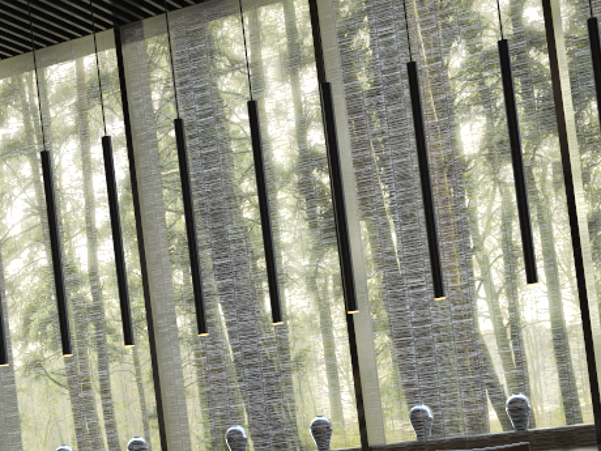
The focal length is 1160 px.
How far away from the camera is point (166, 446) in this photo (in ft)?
26.2

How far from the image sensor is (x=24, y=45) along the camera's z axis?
8.57 m

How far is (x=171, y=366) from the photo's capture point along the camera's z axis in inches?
319

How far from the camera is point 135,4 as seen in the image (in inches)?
317

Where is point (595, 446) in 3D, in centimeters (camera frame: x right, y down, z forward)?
(160, 119, 619)

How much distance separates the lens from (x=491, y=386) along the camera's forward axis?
20.2 metres

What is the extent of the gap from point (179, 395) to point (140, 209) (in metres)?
1.34

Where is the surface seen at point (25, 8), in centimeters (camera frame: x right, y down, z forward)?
(-183, -143, 793)

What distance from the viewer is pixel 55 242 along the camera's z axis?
23.3 feet

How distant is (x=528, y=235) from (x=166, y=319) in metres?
3.12

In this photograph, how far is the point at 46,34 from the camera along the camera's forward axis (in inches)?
334

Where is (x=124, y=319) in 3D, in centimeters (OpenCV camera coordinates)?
(-104, 56, 684)

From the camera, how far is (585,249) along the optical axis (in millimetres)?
7143

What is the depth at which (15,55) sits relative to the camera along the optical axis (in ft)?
28.8
